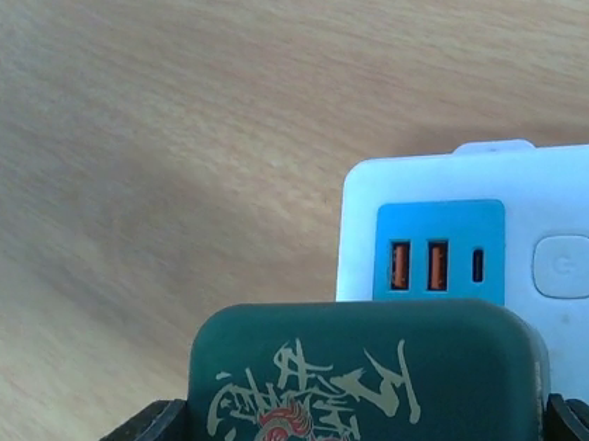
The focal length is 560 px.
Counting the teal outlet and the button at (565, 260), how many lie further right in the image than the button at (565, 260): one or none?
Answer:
none
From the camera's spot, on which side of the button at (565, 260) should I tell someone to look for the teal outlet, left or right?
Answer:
left
